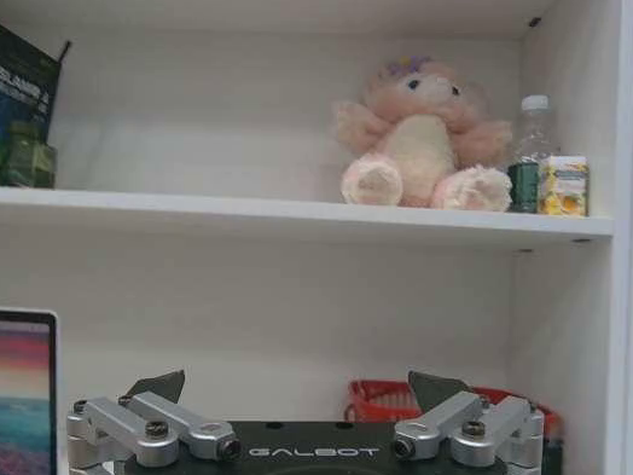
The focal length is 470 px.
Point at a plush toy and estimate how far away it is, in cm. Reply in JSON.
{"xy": [413, 137], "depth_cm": 63.2}
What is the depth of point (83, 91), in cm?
78.7
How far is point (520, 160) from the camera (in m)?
0.617
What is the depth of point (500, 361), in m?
0.731
